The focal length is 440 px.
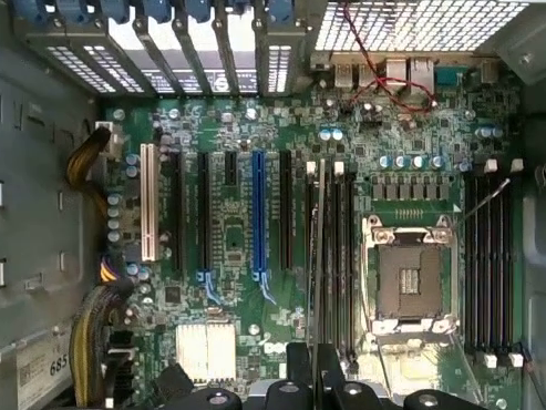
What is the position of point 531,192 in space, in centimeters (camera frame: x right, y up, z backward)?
(20.1, 1.0, -33.5)

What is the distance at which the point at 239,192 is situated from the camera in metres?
0.337

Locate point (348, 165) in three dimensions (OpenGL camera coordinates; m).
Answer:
(0.055, 0.029, -0.323)

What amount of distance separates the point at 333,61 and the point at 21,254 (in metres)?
0.238

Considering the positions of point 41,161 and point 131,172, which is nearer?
point 41,161

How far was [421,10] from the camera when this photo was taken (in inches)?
9.76

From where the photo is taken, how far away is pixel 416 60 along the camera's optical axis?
0.313 m

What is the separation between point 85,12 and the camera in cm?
22.3

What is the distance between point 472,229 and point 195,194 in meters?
0.217

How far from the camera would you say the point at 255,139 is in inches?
13.38

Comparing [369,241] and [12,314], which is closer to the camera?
[12,314]

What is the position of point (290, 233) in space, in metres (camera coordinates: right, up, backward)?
(0.013, -0.021, -0.326)

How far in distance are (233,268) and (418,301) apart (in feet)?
0.480

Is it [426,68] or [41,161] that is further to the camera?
[426,68]

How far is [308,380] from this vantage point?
117 mm

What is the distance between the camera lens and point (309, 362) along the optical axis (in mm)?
133

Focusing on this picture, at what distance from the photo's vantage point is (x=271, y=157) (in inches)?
13.35

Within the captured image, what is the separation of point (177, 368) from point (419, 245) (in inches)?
7.89

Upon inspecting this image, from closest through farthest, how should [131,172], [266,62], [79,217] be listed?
1. [266,62]
2. [79,217]
3. [131,172]

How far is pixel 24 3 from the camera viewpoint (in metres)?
0.215

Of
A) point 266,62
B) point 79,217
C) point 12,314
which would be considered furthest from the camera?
point 79,217

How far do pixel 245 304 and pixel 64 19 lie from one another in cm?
21.8

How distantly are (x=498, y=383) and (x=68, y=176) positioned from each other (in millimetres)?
351
